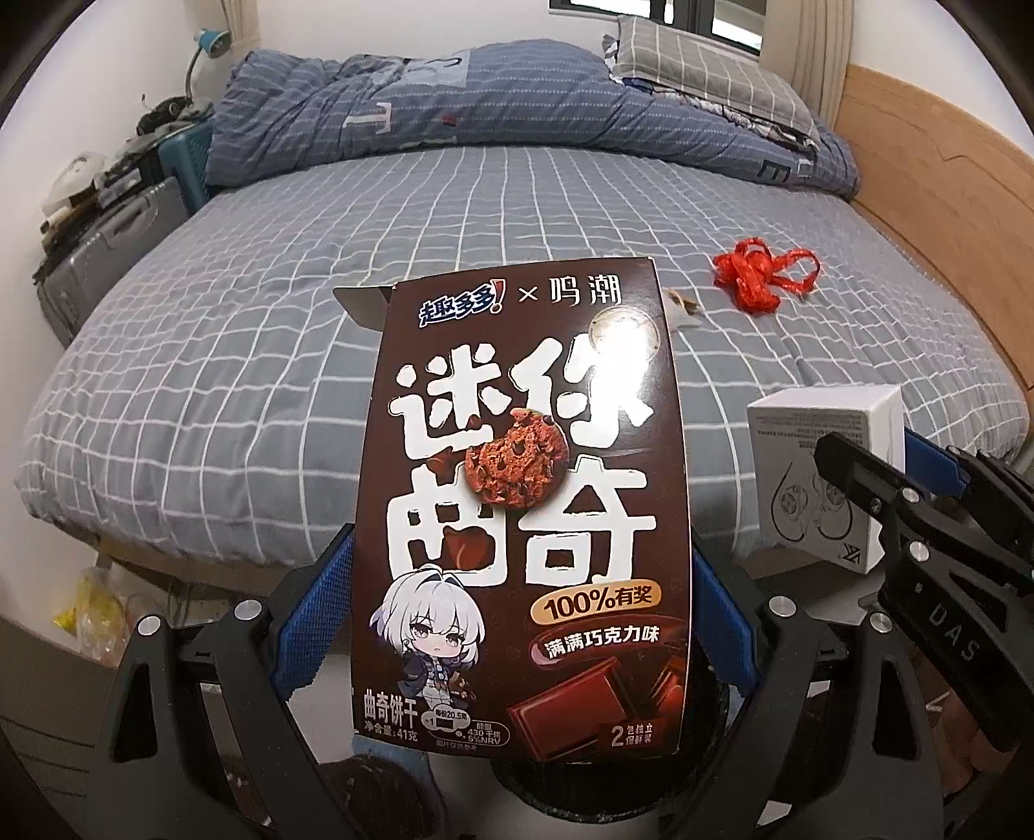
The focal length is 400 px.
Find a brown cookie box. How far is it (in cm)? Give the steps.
Pixel: (517, 489)
Opposite edges: (480, 499), (559, 427)
Size in the image = √((559 − 480)² + (499 − 427)²) = 107 px
True size ≈ 2.7 cm
Depth = focal length × true size ÷ size in the image = 400 × 2.7 ÷ 107 = 10.1 cm
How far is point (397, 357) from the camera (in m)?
0.119
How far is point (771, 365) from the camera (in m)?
0.295
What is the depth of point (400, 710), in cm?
8.3
